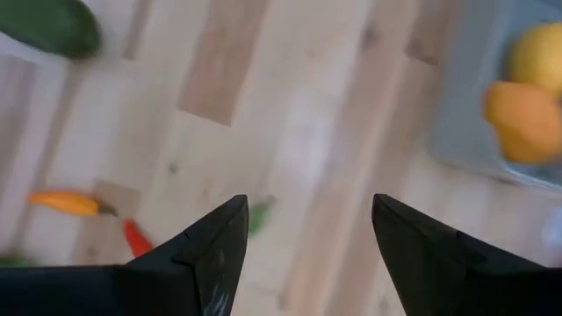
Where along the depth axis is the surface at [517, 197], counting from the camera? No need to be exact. Somewhere near 29 centimeters.
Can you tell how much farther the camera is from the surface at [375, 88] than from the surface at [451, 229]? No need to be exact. The surface at [375, 88] sits 19 centimeters further back.
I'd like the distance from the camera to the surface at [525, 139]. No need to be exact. The camera is 23 centimeters from the surface at [525, 139].
